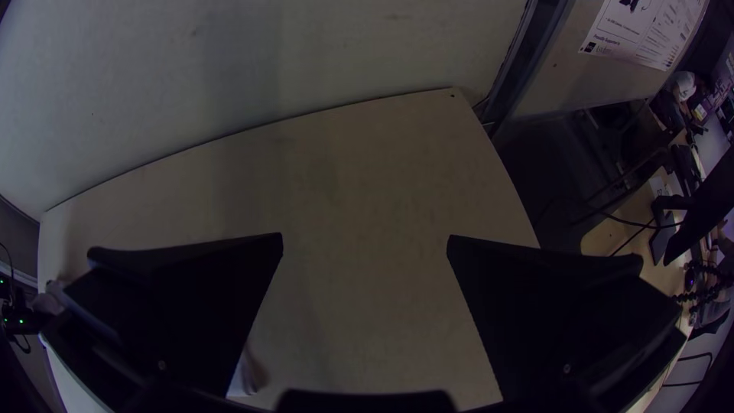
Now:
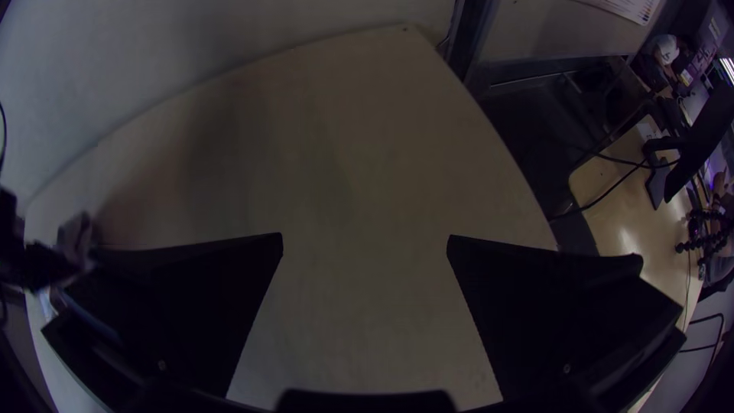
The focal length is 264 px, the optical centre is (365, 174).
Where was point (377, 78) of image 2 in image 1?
[426, 156]
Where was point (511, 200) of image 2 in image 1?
hidden
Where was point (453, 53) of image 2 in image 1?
[489, 112]
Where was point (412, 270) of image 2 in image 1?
[446, 341]
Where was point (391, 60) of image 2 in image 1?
[439, 134]
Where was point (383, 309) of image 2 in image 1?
[420, 370]
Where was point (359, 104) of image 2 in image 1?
[410, 186]
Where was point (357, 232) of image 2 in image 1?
[404, 310]
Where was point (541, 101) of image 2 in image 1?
[559, 135]
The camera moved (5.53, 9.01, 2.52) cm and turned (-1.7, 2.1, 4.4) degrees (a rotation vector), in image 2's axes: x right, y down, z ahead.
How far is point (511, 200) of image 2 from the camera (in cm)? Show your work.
Match in image 1: hidden, so can't triangulate
Depth ~ 26.8 cm
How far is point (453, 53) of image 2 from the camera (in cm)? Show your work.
Match in image 1: (489, 112)
Lens distortion: too large to triangulate
Depth ~ 52.5 cm
